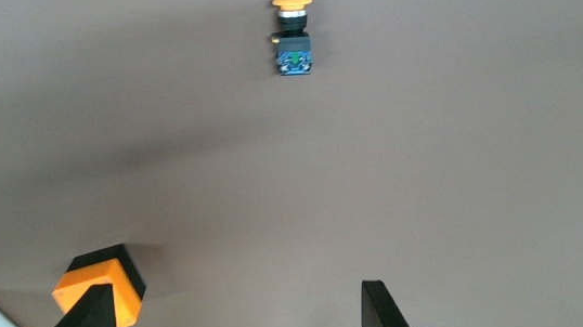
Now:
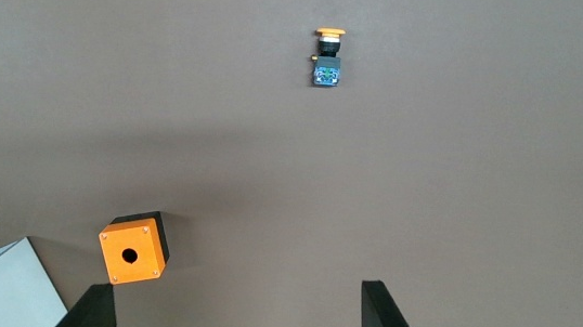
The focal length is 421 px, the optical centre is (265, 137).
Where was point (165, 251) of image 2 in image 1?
[138, 287]
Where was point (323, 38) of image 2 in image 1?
[283, 13]
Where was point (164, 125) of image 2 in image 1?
[102, 148]
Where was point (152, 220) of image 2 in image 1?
[115, 259]
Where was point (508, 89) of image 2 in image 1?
[535, 38]
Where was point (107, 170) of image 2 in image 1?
[49, 209]
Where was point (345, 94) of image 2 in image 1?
[322, 77]
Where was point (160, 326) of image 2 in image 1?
out of view
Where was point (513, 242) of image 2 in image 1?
[542, 215]
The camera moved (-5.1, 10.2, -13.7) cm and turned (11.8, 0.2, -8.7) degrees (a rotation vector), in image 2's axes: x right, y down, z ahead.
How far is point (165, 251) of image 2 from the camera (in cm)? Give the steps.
In image 1: (138, 287)
Lens distortion: small
Without the rotation = (138, 287) rotated by (-11.8, -0.2, 8.7) degrees = (94, 370)
Shift in y = 370 − 251 = 119 px
Pixels from centre = 370 − 137 = 233 px
Depth = (focal length × move down − pixels from centre × move ahead) / shift = (421 × 10.2 − 233 × (-13.7)) / 119 = (4294.2 − (-3192.1)) / 119 = 7486.3 / 119 = 62.9 cm
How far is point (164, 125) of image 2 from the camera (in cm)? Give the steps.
In image 1: (102, 148)
Lens distortion: small
Without the rotation = (102, 148) rotated by (-11.8, -0.2, 8.7) degrees = (90, 210)
Shift in y = 210 − 125 = 85 px
Pixels from centre = 210 − 137 = 73 px
Depth = (focal length × move down − pixels from centre × move ahead) / shift = (421 × 10.2 − 73 × (-13.7)) / 85 = (4294.2 − (-1000.1)) / 85 = 5294.3 / 85 = 62.3 cm
